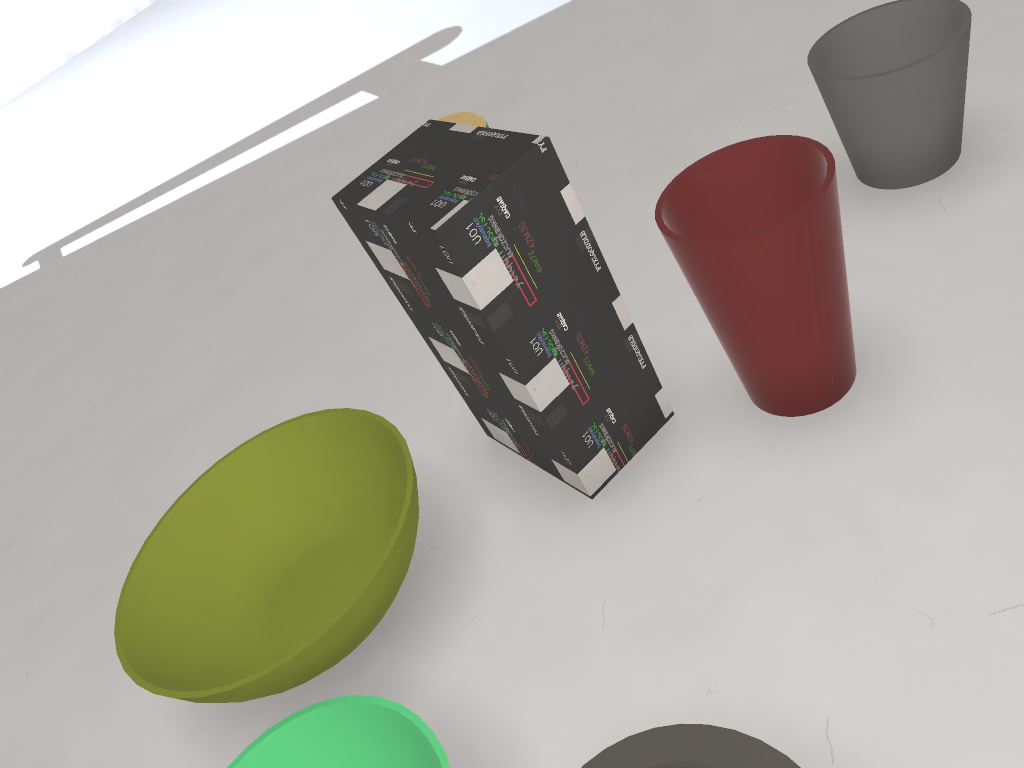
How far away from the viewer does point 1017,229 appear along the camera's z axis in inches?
17.08

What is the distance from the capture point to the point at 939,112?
0.46 metres

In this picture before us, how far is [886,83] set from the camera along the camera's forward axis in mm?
442

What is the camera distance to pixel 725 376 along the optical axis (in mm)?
448

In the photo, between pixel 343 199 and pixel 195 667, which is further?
pixel 195 667

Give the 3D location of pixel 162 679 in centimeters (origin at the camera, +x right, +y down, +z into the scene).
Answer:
(-16.0, 13.5, 40.0)

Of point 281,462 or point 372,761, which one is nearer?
point 372,761

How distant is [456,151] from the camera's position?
0.37 metres

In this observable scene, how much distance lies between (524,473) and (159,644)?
0.651 ft

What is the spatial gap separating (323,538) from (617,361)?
196 mm

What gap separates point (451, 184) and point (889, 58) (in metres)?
0.30

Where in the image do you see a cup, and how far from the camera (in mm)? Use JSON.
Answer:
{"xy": [901, 104], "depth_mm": 450}

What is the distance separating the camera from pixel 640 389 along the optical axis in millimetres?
422

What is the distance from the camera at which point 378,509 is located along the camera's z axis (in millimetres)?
470

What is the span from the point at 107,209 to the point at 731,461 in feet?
3.29

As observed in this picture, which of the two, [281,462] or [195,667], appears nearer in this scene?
[195,667]

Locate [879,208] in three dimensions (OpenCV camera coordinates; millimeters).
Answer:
(205, -98, 490)

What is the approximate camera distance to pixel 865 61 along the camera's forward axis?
0.51m
